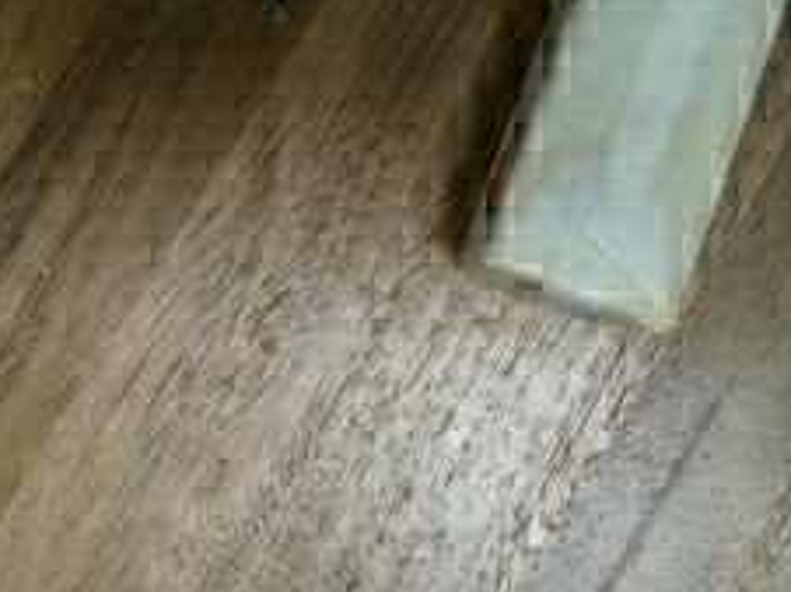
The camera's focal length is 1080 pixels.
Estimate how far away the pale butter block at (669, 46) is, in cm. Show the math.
True size: about 3.4 cm
Opposite edges: (554, 7), (756, 77)
Size in the image = sqrt((756 - 554)^2 + (77 - 7)^2) = 214 px
Distance from the camera = focal length * true size / size in the image = 1080 * 3.4 / 214 = 17.2 cm
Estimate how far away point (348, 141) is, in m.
0.202
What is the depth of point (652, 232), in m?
0.171
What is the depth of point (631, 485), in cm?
19.9
